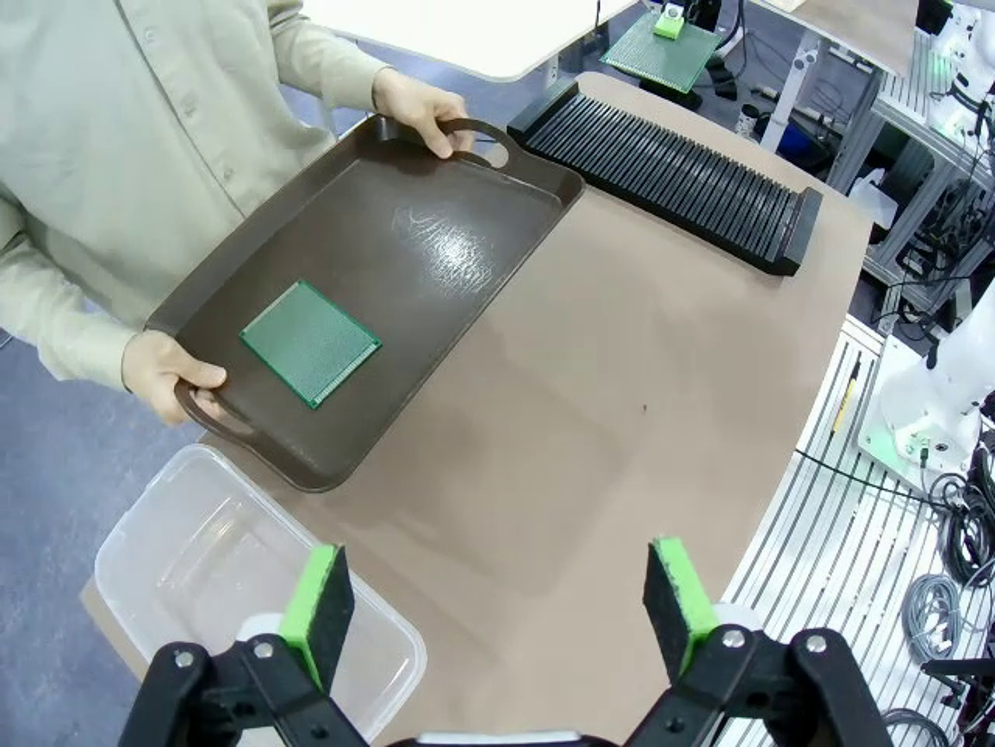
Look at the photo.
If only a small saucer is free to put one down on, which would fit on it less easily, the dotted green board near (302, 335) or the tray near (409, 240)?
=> the tray
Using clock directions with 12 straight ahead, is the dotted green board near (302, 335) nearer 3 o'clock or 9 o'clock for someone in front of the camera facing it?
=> 3 o'clock
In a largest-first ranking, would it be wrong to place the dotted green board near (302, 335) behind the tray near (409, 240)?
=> no
